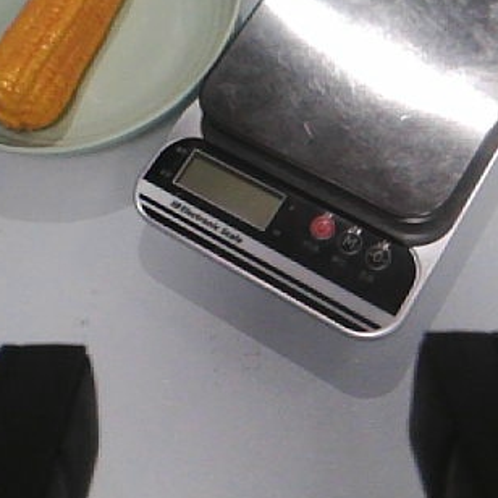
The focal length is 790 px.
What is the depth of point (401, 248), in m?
0.362
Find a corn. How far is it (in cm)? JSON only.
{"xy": [36, 68], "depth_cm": 41.4}
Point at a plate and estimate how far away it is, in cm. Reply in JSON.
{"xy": [180, 12], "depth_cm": 46.4}
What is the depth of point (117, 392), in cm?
37.9
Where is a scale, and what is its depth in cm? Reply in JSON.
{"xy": [338, 141], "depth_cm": 37.5}
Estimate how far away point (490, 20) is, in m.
0.393
